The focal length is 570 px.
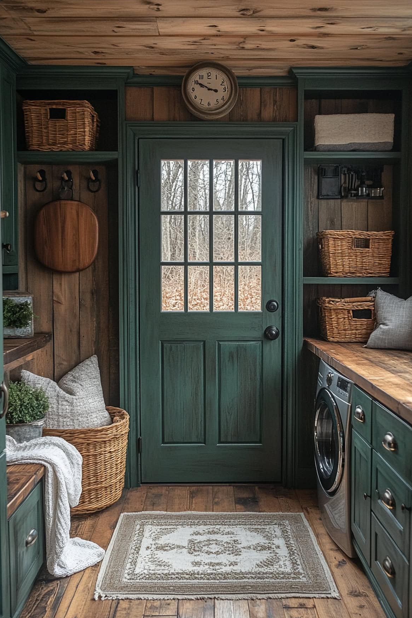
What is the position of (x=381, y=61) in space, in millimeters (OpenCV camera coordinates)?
(986, -1391, 3187)

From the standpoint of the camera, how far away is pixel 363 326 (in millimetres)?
3289

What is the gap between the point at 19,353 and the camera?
267cm

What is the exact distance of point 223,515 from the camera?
3.03 meters

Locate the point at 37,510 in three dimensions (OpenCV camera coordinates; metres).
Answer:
(-0.69, 0.82, 2.32)

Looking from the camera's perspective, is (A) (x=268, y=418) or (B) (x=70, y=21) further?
(A) (x=268, y=418)

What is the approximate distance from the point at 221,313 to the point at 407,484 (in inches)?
70.3

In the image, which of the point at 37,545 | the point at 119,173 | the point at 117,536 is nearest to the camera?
the point at 37,545

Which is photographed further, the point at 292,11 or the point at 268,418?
the point at 268,418

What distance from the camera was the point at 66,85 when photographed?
330 cm

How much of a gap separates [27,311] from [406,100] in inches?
97.4

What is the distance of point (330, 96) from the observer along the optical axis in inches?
136

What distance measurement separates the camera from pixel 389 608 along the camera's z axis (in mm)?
2075

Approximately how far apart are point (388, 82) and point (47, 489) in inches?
113

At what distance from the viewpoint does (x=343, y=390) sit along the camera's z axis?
2.59 metres

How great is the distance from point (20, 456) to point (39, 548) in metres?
0.38

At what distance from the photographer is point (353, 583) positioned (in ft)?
7.80

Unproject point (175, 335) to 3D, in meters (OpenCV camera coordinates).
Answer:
(-0.18, 0.16, 3.44)

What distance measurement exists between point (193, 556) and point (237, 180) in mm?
2079

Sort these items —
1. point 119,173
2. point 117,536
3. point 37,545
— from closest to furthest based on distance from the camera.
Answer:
point 37,545, point 117,536, point 119,173

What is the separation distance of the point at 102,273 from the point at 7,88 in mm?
1153

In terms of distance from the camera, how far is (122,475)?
127 inches

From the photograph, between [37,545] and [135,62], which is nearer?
[37,545]
